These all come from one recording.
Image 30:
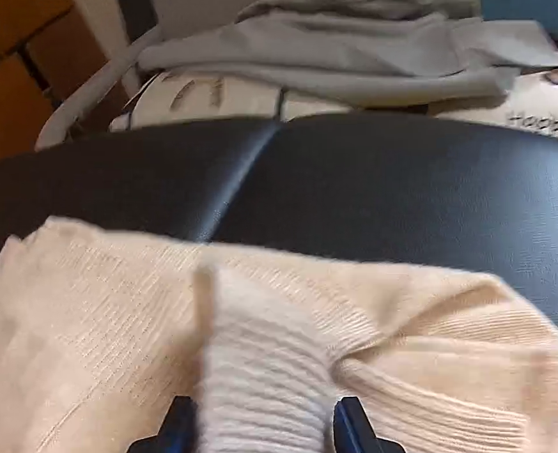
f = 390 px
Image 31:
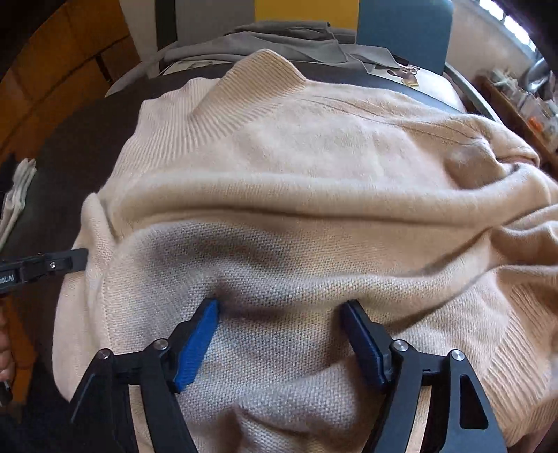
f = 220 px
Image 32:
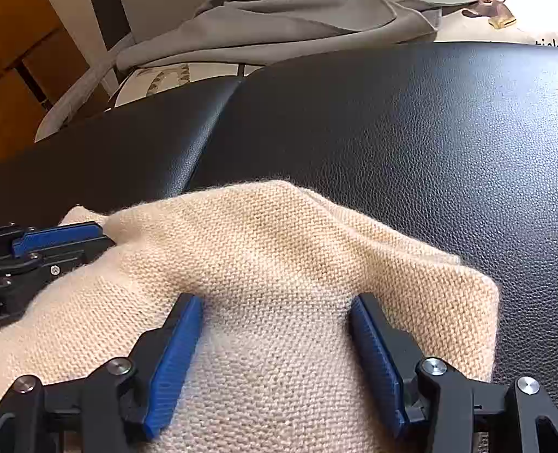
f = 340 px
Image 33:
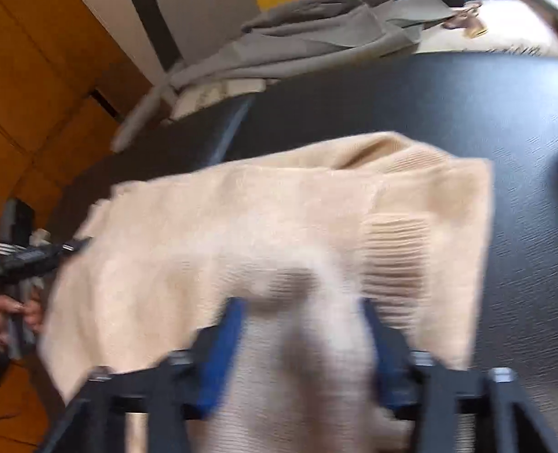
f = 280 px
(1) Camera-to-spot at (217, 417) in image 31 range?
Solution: about 7.5 cm
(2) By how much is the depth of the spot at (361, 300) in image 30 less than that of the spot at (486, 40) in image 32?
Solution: 21.5 cm
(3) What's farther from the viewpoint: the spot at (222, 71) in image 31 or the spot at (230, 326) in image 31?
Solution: the spot at (222, 71) in image 31
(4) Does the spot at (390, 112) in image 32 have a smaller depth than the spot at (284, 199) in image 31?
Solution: no
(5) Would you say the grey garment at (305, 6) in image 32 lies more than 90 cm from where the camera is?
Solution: no
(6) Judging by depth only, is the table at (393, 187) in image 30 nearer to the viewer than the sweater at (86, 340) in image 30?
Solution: no
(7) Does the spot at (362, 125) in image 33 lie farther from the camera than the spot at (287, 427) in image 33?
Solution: yes
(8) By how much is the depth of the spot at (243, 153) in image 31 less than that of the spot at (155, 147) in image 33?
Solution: 28.2 cm
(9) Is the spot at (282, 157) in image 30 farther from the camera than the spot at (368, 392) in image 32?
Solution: yes
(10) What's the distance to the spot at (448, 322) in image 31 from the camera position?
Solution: about 8.4 cm
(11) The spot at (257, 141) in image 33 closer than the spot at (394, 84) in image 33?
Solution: no
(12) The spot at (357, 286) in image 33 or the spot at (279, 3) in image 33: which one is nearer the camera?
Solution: the spot at (357, 286) in image 33
